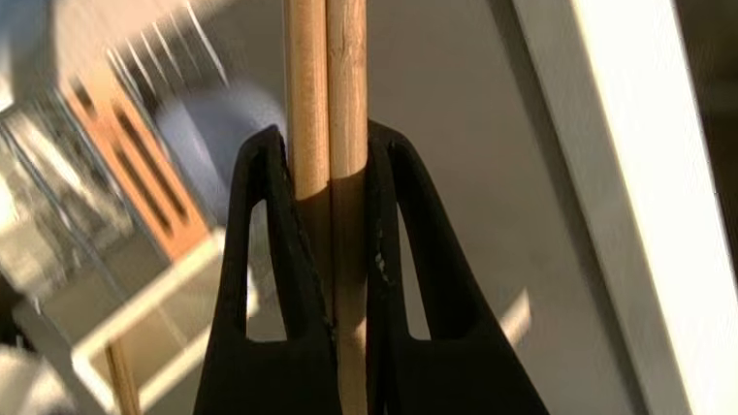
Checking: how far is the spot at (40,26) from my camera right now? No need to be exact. approximately 8 inches
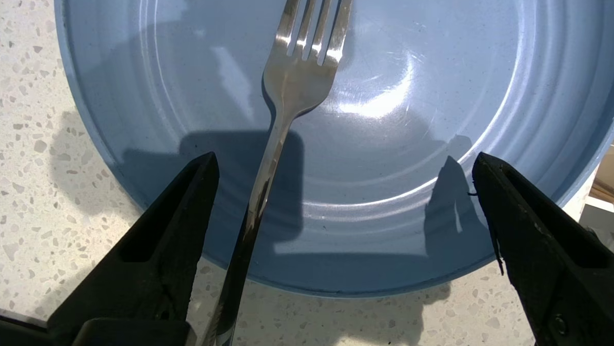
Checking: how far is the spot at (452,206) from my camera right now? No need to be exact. approximately 5 inches
